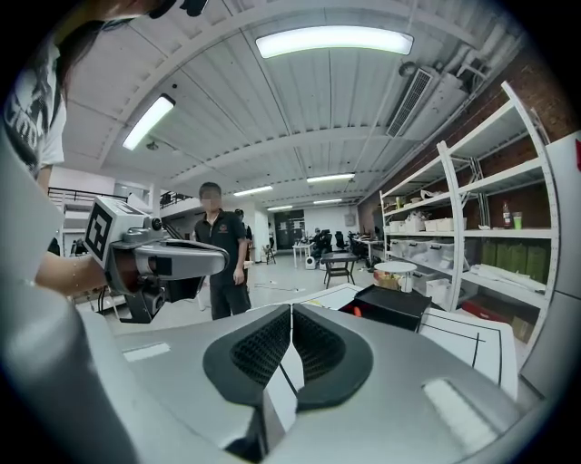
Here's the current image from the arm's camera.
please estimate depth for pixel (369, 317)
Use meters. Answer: 0.410 m
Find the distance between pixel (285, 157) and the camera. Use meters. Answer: 2.910 m
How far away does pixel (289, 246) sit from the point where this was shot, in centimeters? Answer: 580.0 cm
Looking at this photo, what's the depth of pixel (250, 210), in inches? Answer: 221.0 in
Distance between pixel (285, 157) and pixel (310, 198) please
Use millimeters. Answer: 2886 mm
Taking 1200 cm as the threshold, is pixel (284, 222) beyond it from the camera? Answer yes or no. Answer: no
